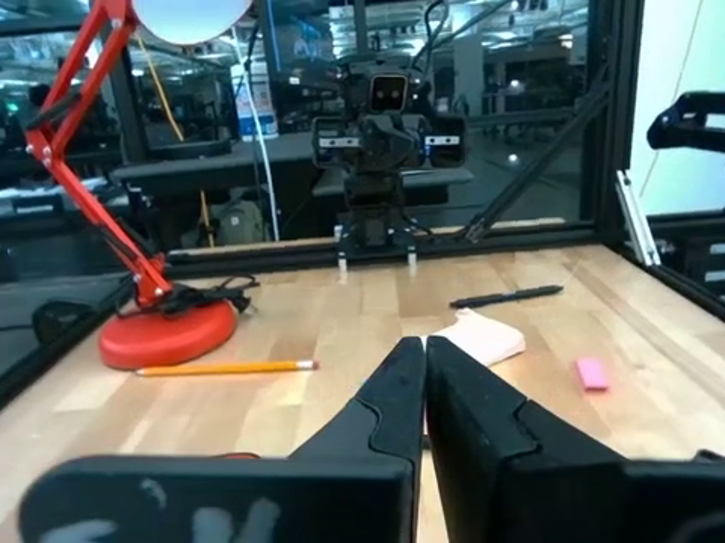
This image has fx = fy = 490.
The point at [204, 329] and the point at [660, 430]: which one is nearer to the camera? the point at [660, 430]
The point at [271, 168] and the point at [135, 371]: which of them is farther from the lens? the point at [271, 168]
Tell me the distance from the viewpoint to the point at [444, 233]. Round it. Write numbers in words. eighty centimetres
